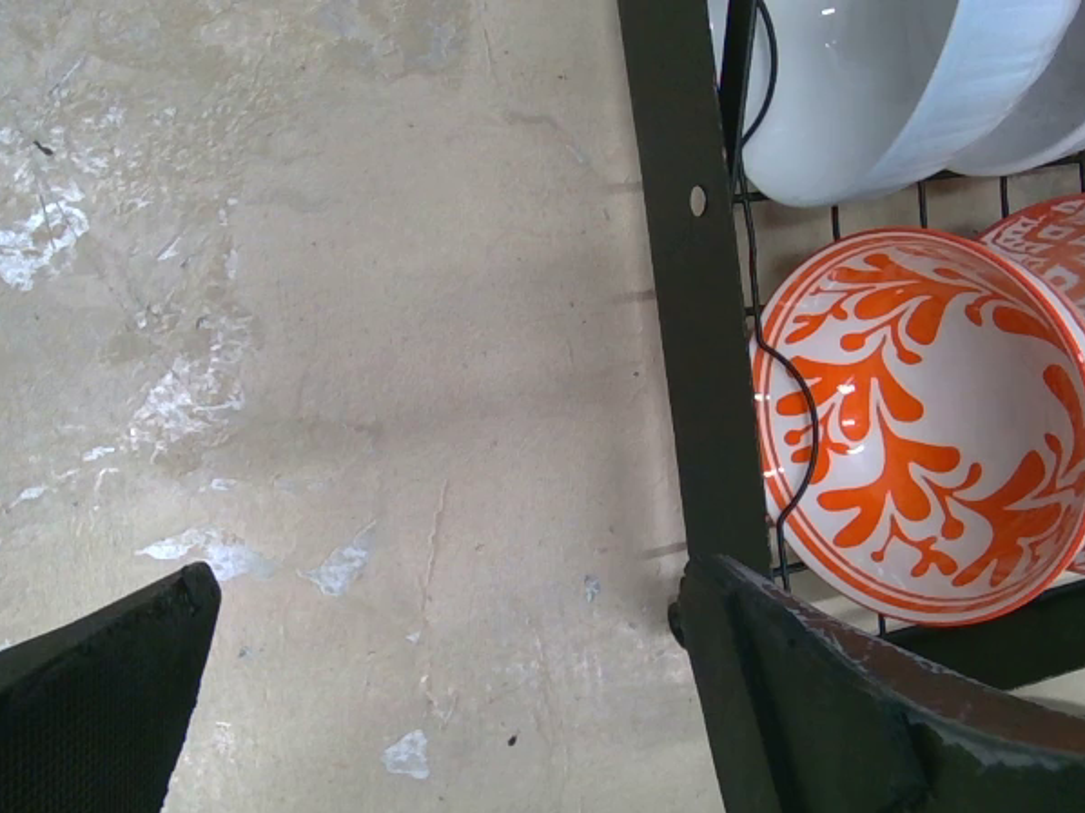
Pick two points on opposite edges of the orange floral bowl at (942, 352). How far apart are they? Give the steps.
Actual size ~ 10.9 cm
Edges: (921, 230), (957, 622)
Size in pixels = sqrt((957 - 921)**2 + (622 - 230)**2) = 394 px
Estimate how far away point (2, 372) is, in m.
0.23
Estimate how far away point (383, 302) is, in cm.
25.5
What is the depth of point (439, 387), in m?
0.26
